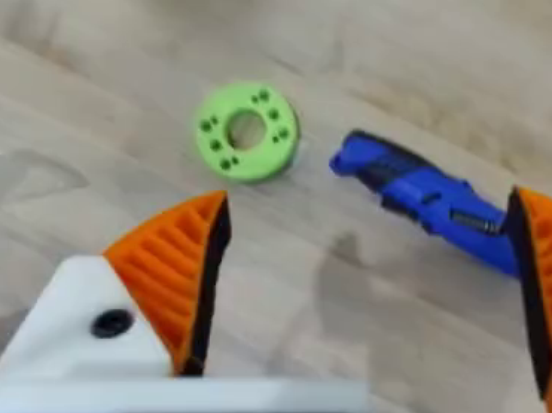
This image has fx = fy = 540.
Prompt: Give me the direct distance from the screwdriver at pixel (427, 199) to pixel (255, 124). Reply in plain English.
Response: The estimated distance from pixel (255, 124) to the screwdriver at pixel (427, 199) is 17.2 cm.

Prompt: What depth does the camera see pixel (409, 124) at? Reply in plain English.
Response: Measured from the camera, pixel (409, 124) is 48.4 cm away.

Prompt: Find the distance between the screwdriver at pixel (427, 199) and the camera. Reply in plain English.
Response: The camera sees the screwdriver at pixel (427, 199) at a depth of 43.8 cm.

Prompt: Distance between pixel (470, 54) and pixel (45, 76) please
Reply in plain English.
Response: Pixel (470, 54) and pixel (45, 76) are 39.6 cm apart.

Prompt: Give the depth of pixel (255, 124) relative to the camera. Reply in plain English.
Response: In this image, the depth of pixel (255, 124) is roughly 50.1 cm.

